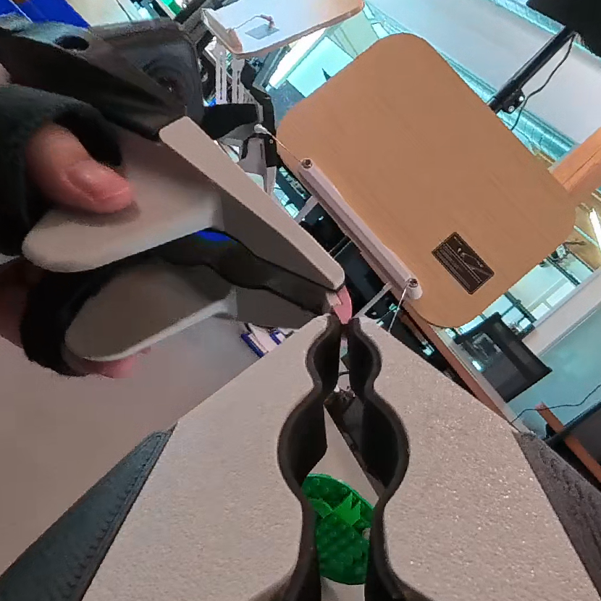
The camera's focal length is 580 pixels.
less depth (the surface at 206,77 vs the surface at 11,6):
The surface at 11,6
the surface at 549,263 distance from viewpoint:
4.521 meters
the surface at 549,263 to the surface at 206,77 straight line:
3.635 meters
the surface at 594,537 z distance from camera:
0.071 meters
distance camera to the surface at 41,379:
0.318 meters
